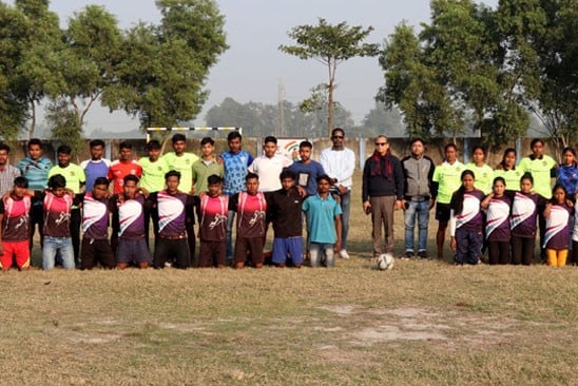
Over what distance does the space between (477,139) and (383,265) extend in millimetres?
29594

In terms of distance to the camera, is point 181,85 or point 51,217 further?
point 181,85

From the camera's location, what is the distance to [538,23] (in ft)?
124

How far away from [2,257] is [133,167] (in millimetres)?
1947

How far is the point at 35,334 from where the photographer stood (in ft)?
24.3

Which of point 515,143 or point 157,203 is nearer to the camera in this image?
point 157,203

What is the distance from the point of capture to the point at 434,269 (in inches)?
432

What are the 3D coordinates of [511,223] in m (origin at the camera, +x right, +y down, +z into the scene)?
(2.83, 0.38, 11.43)

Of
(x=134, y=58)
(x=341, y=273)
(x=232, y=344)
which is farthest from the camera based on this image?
(x=134, y=58)

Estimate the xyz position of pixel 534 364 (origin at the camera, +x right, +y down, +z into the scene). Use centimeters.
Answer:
(169, 118, 619)

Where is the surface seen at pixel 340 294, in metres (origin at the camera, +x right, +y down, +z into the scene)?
(0.52, 1.03, 9.17)

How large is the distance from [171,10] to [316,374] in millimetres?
37507

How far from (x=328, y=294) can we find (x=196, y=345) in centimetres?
250

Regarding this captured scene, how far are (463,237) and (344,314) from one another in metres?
3.74

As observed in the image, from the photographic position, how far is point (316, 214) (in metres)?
11.4

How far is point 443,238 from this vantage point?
1207 cm

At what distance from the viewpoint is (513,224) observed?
37.5 ft

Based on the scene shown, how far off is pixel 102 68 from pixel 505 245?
30.6 metres

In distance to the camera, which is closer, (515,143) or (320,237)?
(320,237)

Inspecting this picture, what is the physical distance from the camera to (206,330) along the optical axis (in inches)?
295

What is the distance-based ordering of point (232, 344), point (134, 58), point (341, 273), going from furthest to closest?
point (134, 58)
point (341, 273)
point (232, 344)

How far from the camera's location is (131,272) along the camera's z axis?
10.8 m

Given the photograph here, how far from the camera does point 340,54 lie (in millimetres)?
40318
